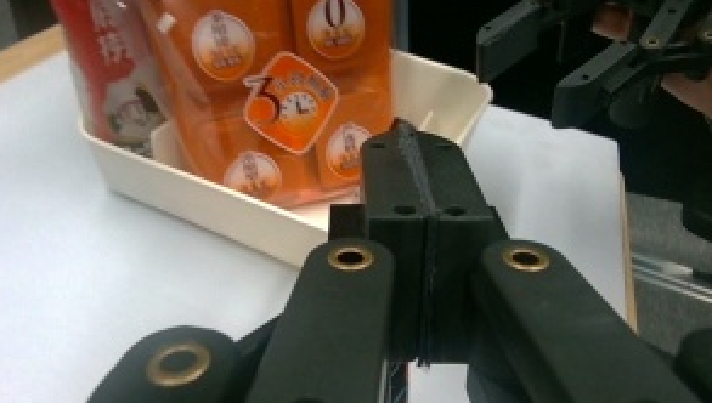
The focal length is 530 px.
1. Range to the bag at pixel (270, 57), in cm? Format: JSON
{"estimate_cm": 30.5}
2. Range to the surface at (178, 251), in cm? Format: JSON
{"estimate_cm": 32.7}
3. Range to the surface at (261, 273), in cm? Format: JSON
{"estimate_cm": 32.0}
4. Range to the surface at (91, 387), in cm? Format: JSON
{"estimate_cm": 25.7}
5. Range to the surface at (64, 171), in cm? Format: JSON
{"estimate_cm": 37.0}
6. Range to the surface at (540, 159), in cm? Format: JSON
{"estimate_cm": 44.6}
